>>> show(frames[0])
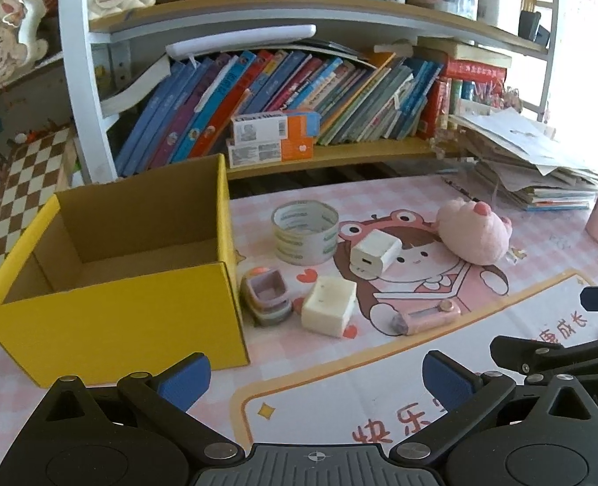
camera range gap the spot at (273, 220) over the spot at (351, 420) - 15.9 centimeters
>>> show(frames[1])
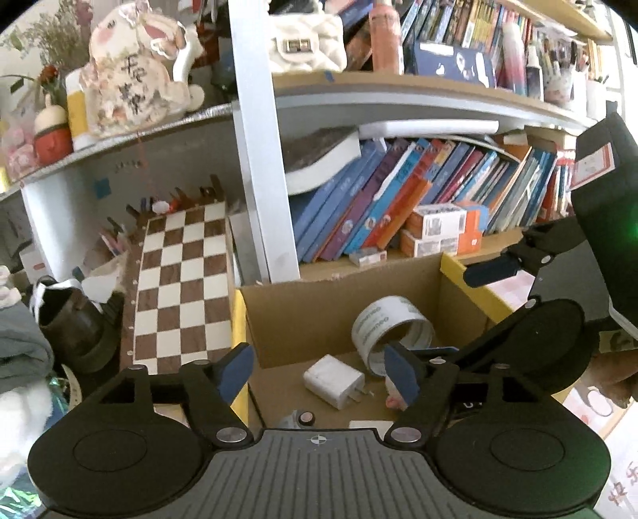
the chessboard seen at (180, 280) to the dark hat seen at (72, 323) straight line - 14.8 centimeters
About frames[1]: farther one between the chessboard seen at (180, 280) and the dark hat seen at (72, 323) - the chessboard
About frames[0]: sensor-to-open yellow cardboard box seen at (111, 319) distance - 21.4 centimeters
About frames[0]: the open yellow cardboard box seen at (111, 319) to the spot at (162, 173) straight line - 21.1 centimeters
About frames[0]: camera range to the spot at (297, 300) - 33.9 centimeters
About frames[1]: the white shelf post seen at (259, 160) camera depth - 31.5 centimeters
